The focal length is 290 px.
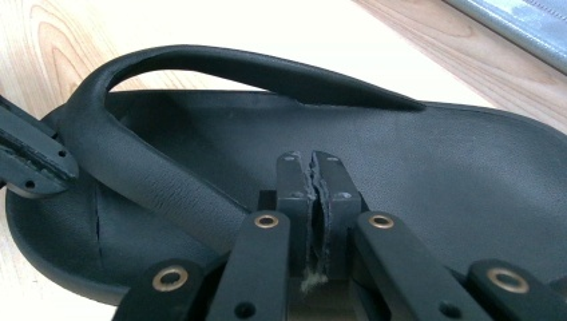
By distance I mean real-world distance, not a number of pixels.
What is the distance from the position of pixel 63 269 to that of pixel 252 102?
12.1 cm

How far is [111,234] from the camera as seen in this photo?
135 millimetres

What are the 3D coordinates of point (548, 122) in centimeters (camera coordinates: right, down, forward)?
(13.6, -1.9, 14.8)

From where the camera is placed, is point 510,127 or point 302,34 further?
point 302,34

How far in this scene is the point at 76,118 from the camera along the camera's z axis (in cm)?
9.8

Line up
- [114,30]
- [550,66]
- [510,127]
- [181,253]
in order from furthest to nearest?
[114,30] > [550,66] > [510,127] > [181,253]

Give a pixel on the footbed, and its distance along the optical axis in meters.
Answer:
[433,174], 0.135 meters

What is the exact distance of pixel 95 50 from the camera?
8.68 inches

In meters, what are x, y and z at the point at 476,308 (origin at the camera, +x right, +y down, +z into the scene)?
(0.030, 0.023, 0.045)

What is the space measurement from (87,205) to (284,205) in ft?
0.414

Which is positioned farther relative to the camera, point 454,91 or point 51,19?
point 51,19

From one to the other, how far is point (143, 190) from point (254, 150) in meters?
0.065

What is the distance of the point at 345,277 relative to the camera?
0.079 metres

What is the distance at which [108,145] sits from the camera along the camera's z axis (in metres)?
0.094

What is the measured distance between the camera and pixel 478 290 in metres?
0.053

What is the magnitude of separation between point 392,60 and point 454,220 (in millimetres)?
105

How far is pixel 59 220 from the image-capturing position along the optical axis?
0.478 feet

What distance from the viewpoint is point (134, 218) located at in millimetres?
136
